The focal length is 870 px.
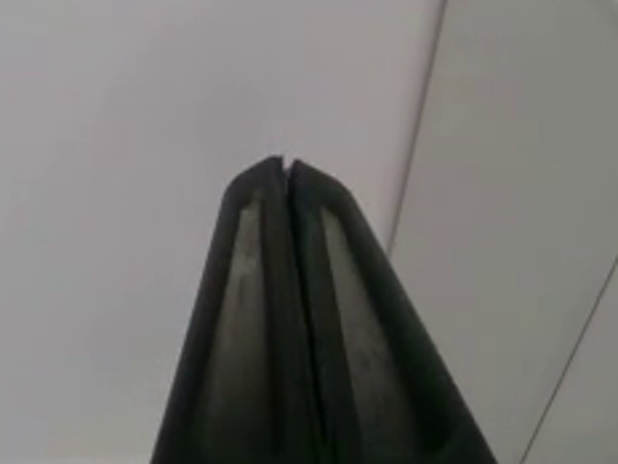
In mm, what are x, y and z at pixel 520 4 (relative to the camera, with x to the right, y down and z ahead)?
(123, -135, 530)

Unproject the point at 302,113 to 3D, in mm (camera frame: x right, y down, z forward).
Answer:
(-8, -97, 712)

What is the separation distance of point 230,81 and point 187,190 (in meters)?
0.115

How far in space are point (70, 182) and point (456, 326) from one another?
0.337m

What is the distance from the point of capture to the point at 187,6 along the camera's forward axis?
0.632 meters

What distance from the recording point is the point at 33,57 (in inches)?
25.09

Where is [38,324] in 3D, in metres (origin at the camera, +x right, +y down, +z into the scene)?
(-0.269, 0.091, 0.838)

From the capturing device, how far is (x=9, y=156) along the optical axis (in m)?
0.695

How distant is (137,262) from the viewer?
80.1cm

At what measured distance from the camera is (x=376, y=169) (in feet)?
2.512

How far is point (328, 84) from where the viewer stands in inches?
27.46

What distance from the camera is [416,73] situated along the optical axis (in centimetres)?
70.4

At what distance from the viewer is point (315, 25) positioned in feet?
2.163

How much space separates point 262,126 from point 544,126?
0.270 metres

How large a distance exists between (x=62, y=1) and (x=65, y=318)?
0.345 m

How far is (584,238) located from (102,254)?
18.11 inches

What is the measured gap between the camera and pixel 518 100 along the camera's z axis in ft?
1.773

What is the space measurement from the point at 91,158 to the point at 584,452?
0.430 m
